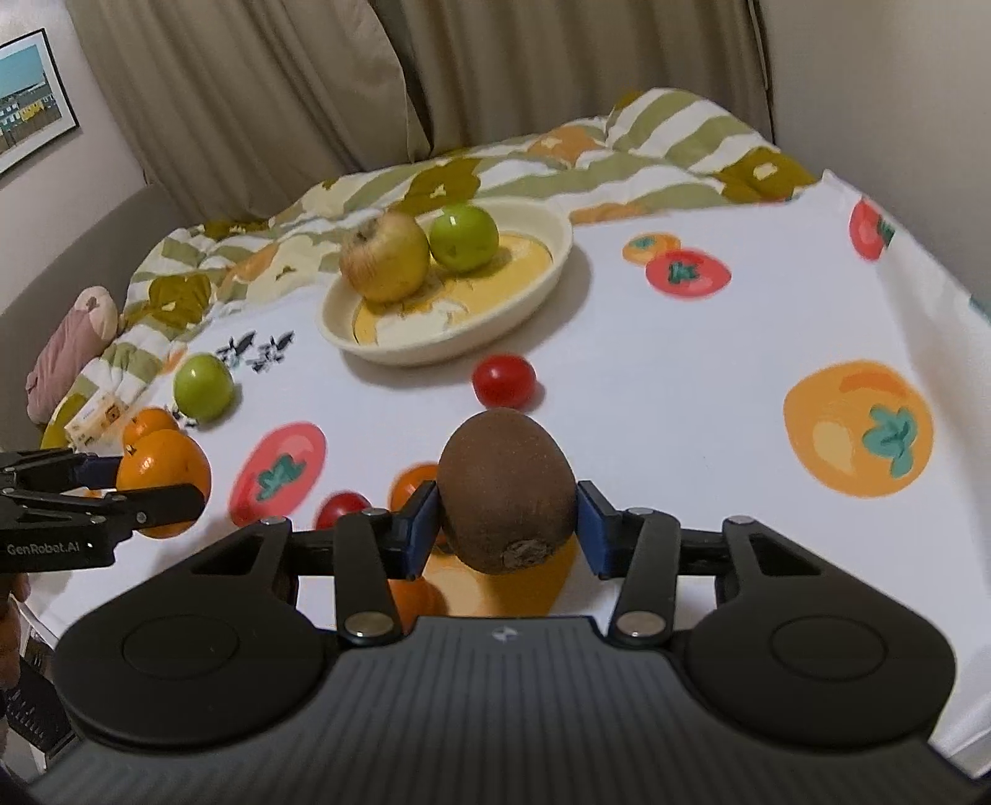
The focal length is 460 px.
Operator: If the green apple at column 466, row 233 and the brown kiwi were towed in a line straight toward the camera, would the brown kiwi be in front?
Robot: yes
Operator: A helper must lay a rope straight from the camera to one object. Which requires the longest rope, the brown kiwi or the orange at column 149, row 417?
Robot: the orange
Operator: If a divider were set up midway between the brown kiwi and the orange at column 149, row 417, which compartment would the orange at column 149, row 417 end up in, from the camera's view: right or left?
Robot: left
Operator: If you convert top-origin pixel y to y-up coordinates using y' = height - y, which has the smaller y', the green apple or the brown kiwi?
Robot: the brown kiwi
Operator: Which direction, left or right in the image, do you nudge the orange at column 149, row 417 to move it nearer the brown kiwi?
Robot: right
